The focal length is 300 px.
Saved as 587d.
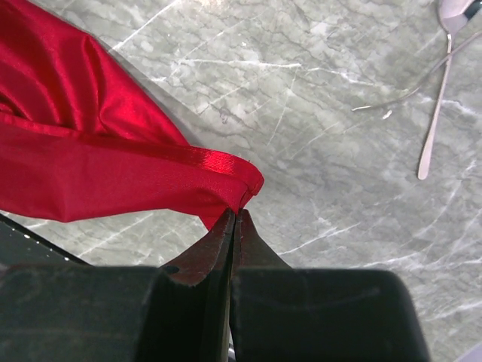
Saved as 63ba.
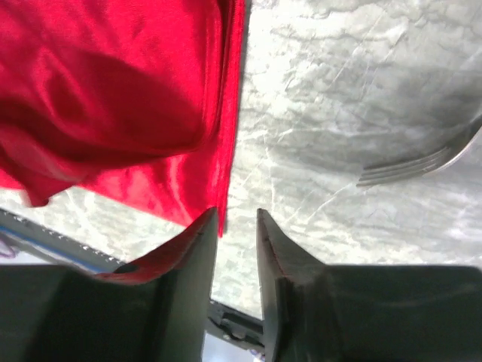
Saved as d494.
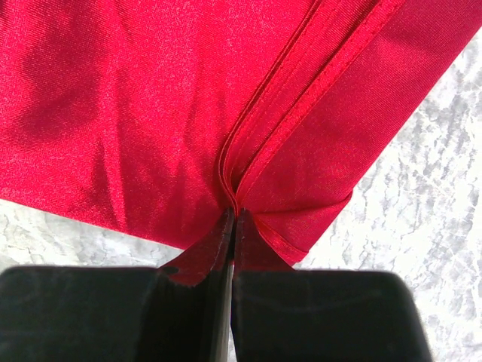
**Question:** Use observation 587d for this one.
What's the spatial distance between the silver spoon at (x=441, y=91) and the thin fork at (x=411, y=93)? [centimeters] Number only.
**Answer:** 2.3

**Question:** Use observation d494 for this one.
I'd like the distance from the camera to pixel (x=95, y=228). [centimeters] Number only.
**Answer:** 15.5

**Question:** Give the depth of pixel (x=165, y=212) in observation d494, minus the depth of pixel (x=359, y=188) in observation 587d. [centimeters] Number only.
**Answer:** -11.2

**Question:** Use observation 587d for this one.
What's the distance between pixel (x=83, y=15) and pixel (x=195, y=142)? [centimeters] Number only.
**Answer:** 12.4

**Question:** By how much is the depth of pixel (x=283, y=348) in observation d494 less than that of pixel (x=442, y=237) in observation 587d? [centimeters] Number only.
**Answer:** 25.1

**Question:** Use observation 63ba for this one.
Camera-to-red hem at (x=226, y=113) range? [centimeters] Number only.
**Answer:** 16.0

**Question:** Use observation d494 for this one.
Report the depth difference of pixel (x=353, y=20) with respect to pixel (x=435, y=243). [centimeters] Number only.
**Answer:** -7.3

